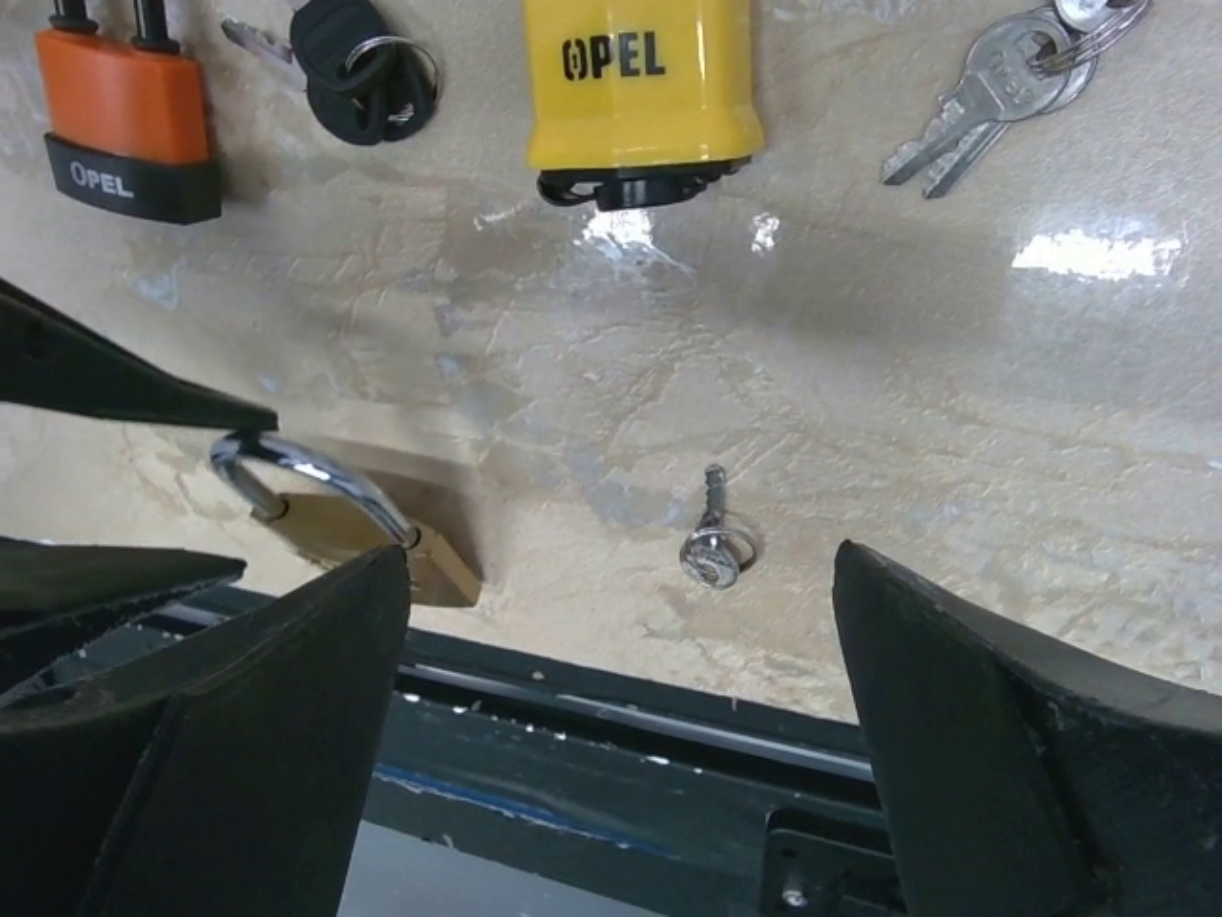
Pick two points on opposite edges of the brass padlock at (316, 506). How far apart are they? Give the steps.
Actual size ~ 10.2 cm
Endpoints: (210, 453), (479, 588)
Size in the image = sqrt((479 - 210)**2 + (588 - 453)**2) = 301 px
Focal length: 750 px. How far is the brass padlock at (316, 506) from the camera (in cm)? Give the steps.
Depth = focal length * actual size / size in the image = 750 * 10.2 / 301 = 25.4 cm
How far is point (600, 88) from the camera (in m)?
0.15
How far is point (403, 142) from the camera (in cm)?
19.7
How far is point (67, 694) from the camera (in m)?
0.08
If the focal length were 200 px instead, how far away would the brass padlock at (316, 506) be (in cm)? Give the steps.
Depth = focal length * actual size / size in the image = 200 * 10.2 / 301 = 6.8 cm
